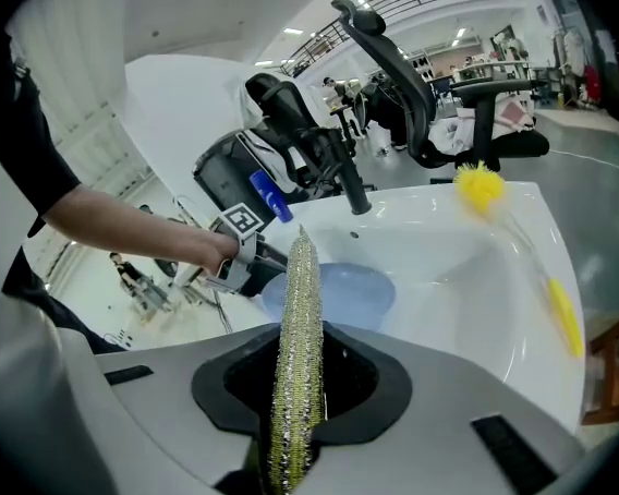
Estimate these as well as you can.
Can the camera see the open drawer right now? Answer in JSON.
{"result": false}
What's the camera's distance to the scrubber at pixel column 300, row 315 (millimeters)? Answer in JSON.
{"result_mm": 84}
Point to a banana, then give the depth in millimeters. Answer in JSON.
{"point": null, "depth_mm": null}
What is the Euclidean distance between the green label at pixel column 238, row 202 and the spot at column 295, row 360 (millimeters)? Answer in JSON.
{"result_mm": null}
